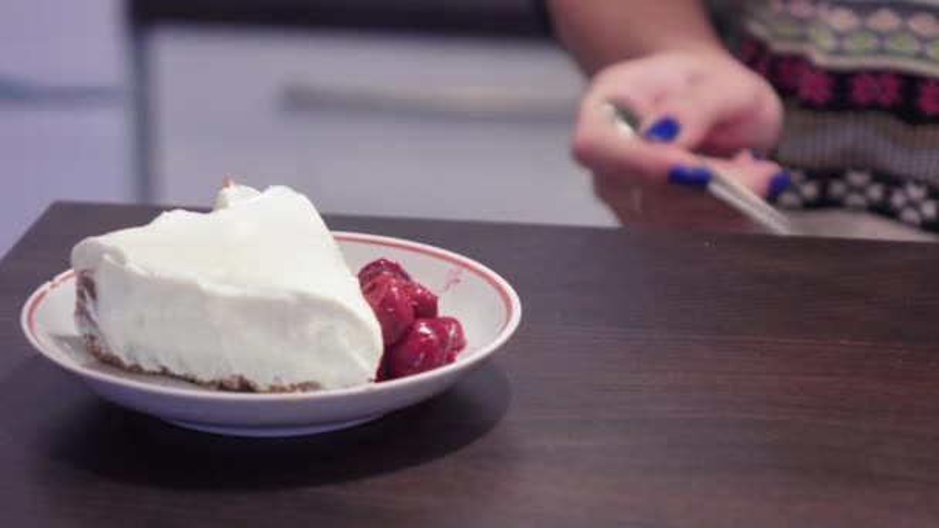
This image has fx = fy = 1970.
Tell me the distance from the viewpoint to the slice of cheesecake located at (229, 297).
Approx. 64.7cm

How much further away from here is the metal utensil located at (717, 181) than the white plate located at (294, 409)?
Approx. 30.1cm

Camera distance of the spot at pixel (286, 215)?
Approx. 68.5cm

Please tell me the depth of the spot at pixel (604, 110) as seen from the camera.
Approx. 100.0cm

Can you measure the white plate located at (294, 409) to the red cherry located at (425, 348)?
Approx. 6.3cm

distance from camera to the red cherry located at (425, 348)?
Approx. 67.4cm

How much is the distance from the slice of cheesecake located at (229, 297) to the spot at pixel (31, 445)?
Approx. 8.3cm

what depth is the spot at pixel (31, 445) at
Approx. 65.1cm

